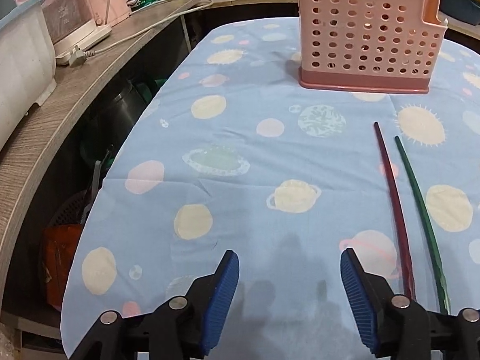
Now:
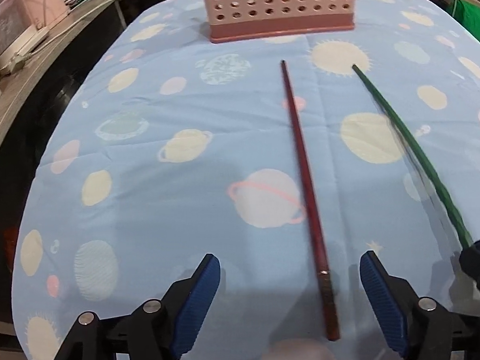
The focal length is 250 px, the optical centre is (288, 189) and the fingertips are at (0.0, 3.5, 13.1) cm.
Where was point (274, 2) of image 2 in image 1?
[367, 59]
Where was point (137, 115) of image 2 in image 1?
[234, 152]
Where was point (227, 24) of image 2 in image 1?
[320, 72]
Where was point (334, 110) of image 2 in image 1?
[420, 180]
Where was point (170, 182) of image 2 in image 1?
[282, 232]
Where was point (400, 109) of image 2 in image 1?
[468, 183]
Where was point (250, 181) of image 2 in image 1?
[357, 239]
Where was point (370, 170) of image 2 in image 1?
[447, 237]
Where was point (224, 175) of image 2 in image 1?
[333, 231]
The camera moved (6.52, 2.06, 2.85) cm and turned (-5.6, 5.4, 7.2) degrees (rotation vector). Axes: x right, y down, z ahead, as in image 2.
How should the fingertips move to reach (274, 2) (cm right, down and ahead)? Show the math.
In image 1: (367, 59)
Lens distortion: too large to triangulate
Estimated depth ~ 22.0 cm
Right of the camera ~ -1.6 cm
Down from the camera ~ -20.8 cm
From the fingertips = (right, down, depth) - fingertips = (-1.6, -20.8, 22.0) - (0.0, 3.5, 13.1) = (-1.6, -24.3, 8.9) cm
Would the fingertips close on that exact spot? no
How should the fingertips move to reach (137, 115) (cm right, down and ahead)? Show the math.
In image 1: (234, 152)
Lens distortion: too large to triangulate
Estimated depth ~ 20.1 cm
Right of the camera ~ -14.6 cm
Down from the camera ~ -7.1 cm
From the fingertips = (right, down, depth) - fingertips = (-14.6, -7.1, 20.1) - (0.0, 3.5, 13.1) = (-14.6, -10.6, 7.0) cm
Would the fingertips close on that exact spot? no
